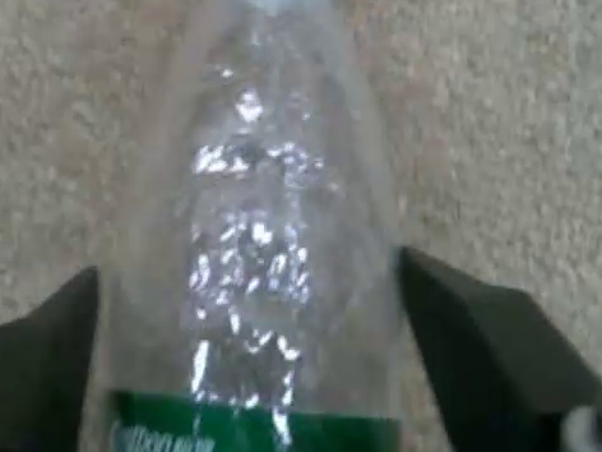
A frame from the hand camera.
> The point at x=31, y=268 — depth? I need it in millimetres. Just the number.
154
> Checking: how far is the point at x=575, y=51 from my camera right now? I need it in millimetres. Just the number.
178
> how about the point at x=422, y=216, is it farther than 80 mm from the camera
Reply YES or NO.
YES
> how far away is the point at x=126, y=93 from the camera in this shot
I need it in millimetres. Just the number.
162
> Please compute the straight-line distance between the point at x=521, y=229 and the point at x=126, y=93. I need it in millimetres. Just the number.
105
